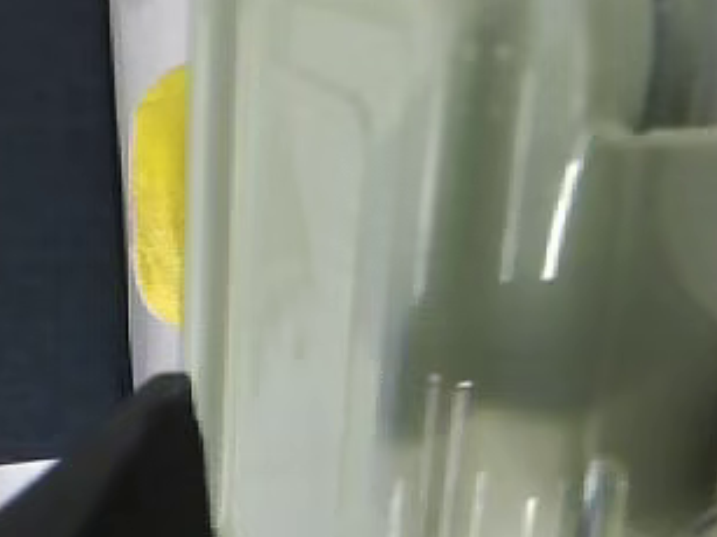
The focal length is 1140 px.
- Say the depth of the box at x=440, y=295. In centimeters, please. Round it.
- 10 cm
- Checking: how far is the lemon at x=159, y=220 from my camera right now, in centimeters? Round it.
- 25 cm
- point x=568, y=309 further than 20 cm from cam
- No
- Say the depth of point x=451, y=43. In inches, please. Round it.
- 3 in
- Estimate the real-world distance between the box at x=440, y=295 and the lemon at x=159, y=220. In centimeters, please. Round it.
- 16 cm
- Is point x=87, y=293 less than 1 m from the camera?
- Yes
